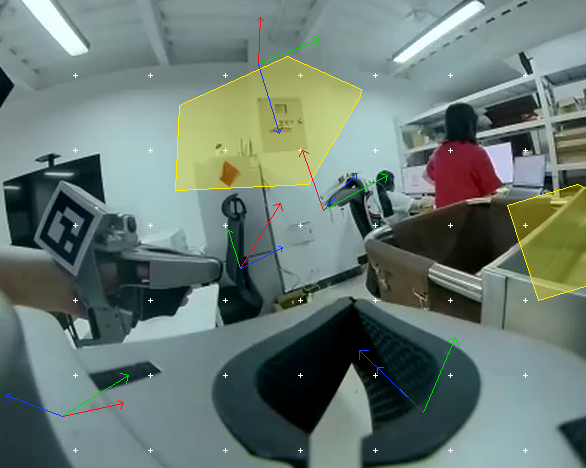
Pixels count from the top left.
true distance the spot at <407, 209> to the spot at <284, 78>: 6 ft
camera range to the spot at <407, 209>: 6 ft
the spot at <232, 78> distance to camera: 7 ft
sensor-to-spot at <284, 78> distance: 7 ft
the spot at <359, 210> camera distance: 4 ft
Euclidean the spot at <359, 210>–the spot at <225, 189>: 3 ft
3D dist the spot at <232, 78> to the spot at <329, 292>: 8 ft
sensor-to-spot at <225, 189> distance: 6 ft
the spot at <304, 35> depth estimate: 6 ft
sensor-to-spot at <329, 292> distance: 8 ft
